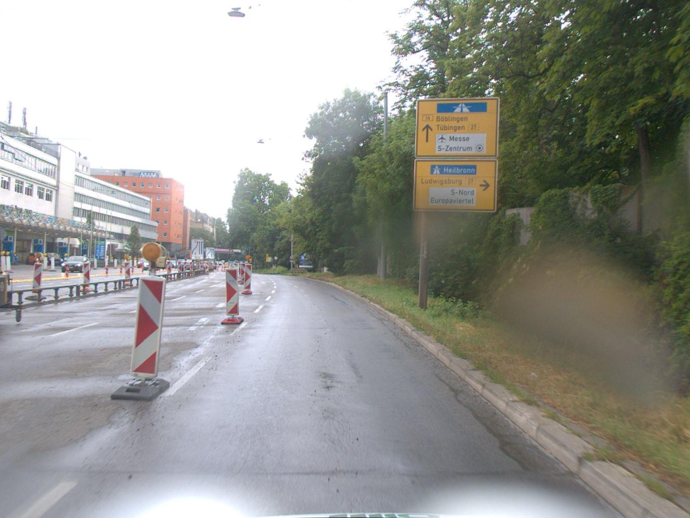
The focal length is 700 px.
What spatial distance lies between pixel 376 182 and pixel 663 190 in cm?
2689

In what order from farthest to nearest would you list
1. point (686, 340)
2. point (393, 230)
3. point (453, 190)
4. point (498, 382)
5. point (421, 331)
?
point (393, 230) → point (453, 190) → point (421, 331) → point (686, 340) → point (498, 382)

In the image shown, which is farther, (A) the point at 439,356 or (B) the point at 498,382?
(A) the point at 439,356

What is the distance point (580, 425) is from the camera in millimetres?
5979

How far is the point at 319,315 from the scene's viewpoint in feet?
61.6

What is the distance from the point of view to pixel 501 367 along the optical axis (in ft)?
29.0

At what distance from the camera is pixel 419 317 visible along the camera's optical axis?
53.8ft

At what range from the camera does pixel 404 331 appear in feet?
48.8

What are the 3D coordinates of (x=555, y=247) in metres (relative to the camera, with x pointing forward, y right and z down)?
(16.14, 4.89, -0.26)

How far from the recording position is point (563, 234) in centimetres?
1658

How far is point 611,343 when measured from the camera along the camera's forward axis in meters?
14.1

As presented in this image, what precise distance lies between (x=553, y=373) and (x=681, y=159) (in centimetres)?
373

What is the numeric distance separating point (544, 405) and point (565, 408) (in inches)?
8.1

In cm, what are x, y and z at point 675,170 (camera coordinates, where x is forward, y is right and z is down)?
(1016, 483, -123)

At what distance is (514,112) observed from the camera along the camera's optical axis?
2260cm

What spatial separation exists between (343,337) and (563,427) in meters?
8.11

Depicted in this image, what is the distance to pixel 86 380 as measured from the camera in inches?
295

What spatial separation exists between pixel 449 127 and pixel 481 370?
11.6 metres

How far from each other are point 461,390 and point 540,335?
7.47 m

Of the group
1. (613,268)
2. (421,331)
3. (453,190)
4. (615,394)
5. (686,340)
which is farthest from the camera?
(453,190)

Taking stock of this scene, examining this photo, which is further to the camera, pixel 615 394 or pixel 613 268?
pixel 613 268

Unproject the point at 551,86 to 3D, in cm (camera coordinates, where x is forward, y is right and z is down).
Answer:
(1274, 379, -302)

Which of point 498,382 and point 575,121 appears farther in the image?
point 575,121
